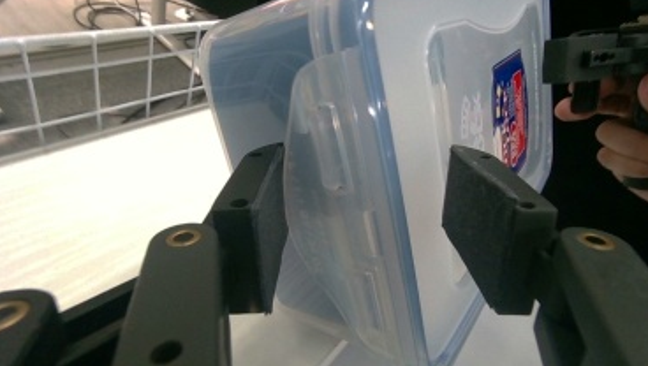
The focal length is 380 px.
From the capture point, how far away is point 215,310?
5.6 cm

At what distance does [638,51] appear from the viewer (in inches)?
7.62

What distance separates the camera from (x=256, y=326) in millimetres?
342

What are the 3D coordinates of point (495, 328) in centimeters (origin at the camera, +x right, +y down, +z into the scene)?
(20.5, 17.3, 44.3)

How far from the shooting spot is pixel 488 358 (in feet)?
1.352

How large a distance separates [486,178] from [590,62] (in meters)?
0.161

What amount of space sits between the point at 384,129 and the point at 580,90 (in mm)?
224

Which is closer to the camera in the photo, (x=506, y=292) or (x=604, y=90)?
(x=506, y=292)

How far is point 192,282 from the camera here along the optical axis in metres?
0.062

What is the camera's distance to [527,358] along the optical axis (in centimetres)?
42.7

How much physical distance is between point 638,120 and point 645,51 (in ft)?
0.250

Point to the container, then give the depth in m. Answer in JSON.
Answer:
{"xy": [382, 150], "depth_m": 0.097}

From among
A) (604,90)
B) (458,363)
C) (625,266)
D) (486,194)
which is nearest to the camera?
(625,266)

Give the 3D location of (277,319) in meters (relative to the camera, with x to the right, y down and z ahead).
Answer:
(-0.042, 0.125, 0.352)

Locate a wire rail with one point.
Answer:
[92,71]

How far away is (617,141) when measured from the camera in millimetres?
257

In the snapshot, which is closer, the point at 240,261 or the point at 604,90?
the point at 240,261

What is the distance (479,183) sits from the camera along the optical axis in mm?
88

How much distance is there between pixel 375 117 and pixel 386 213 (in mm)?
26
